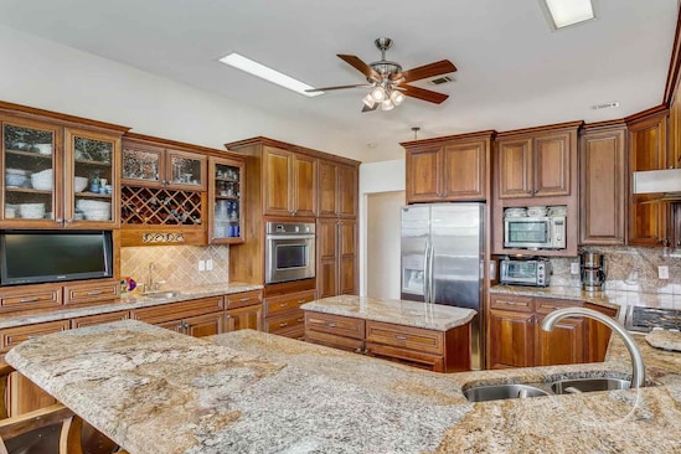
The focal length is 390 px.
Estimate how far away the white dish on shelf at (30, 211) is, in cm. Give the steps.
Edges: (19, 210), (45, 210)
Actual size ≈ 18.3 cm
Apparent size = 45 − 19 = 26 px
Depth = focal length × actual size / apparent size = 390 × 18.3 / 26 = 274.5 cm
